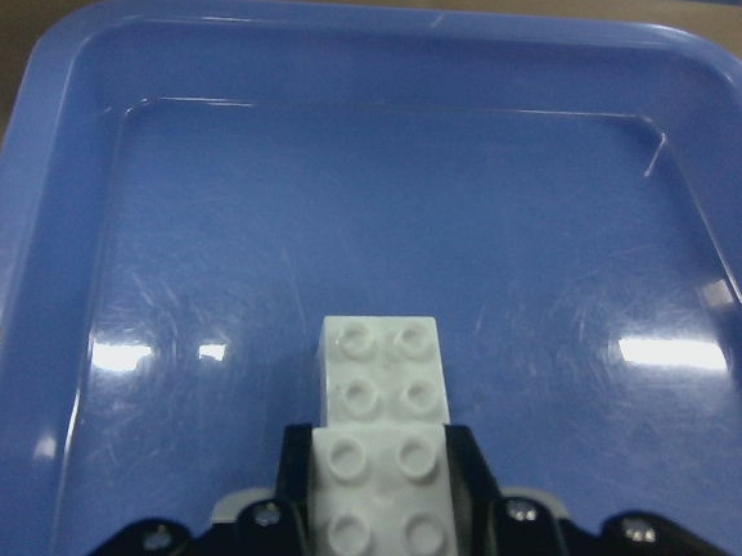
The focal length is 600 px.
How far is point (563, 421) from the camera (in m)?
0.180
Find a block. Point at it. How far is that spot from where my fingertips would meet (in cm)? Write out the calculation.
Where the fingertips would meet: at (377, 462), depth: about 16.0 cm
Block: at (380, 360), depth: about 16.4 cm
Forward = object depth - fingertip depth = 16.4 - 16.0 = 0.4 cm
Right of the fingertips: about 0.1 cm
Down from the fingertips: about -2.7 cm
Straight-line distance = sqrt(forward^2 + right^2 + down^2) = sqrt(0.4^2 + 0.1^2 + (-2.7)^2) = 2.7 cm
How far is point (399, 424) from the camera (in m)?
0.150
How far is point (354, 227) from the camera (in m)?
0.209
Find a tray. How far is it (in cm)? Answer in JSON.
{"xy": [229, 171], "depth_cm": 21.6}
